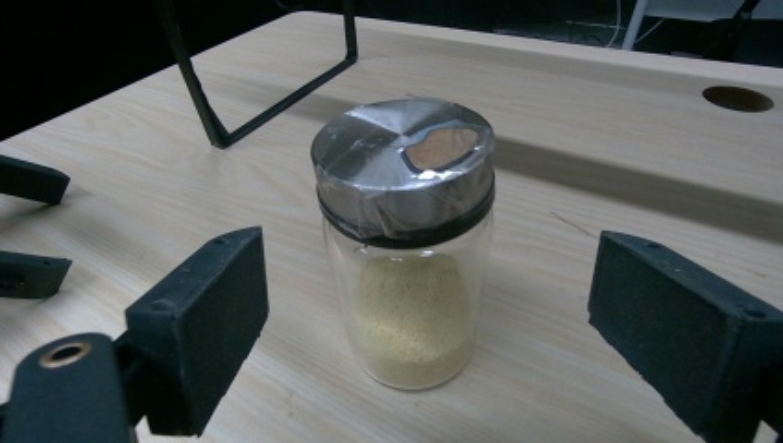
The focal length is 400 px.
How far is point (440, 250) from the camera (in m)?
0.11
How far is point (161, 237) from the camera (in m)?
0.25
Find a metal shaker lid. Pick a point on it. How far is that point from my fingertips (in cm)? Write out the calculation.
Where the fingertips would meet: at (422, 244), depth ≈ 11.2 cm
Metal shaker lid: at (401, 152), depth ≈ 11.0 cm
Forward = object depth − fingertip depth = 11.0 − 11.2 = -0.2 cm
Right of the fingertips ≈ -0.6 cm
Down from the fingertips ≈ -2.5 cm
Total distance = √(forward² + right² + down²) = √((-0.2)² + (-0.6)² + (-2.5)²) = 2.6 cm
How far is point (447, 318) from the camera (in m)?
0.14
